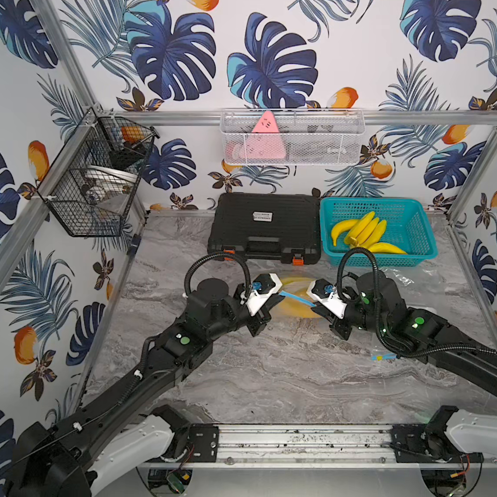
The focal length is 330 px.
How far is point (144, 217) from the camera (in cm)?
125.3
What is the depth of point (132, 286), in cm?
104.0
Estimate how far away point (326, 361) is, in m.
0.887
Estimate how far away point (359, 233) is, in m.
1.132
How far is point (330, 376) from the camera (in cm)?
86.6
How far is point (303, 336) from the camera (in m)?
0.933
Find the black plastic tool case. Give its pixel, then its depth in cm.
(259, 227), 110.0 cm
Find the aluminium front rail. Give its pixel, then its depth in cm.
(245, 446), 77.2 cm
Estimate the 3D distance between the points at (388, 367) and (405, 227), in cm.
52.8
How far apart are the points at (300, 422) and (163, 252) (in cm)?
70.5
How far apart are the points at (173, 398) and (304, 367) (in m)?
0.346
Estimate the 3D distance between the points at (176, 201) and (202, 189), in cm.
12.4
